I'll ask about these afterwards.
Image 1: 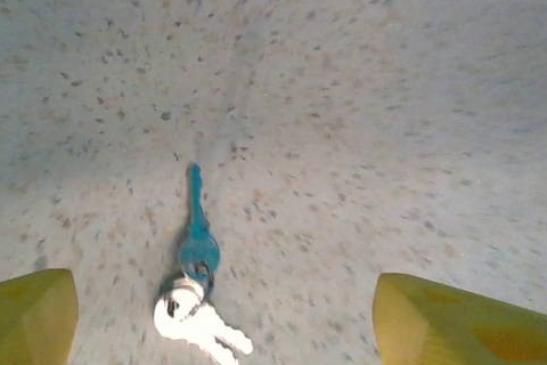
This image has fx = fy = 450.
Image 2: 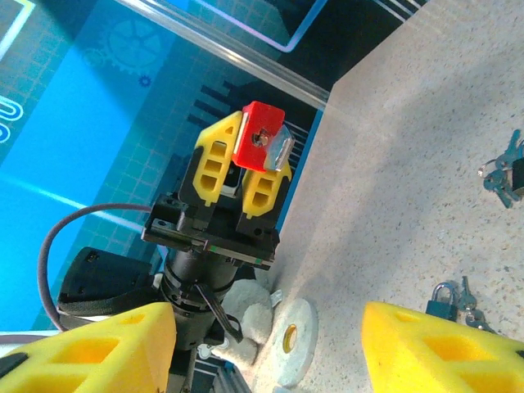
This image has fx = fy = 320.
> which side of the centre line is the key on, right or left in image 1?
Left
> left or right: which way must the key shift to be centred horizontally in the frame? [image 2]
Left
